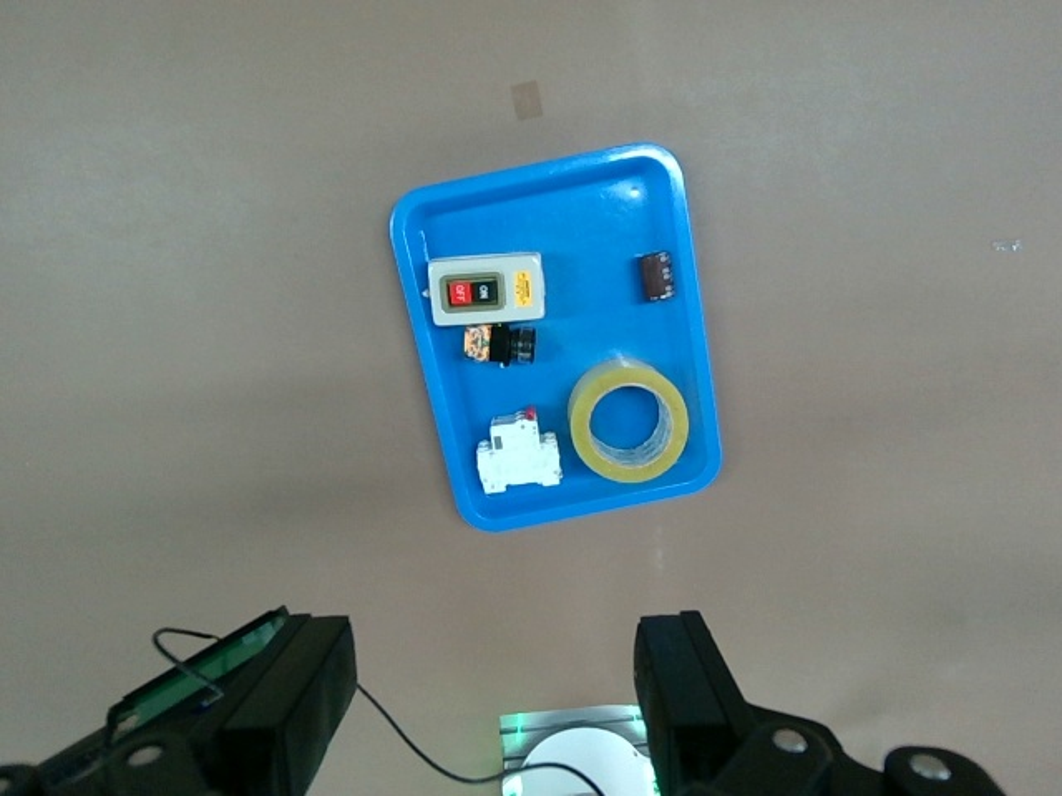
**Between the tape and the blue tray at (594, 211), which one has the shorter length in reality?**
the tape

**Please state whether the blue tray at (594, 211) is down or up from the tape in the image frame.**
up

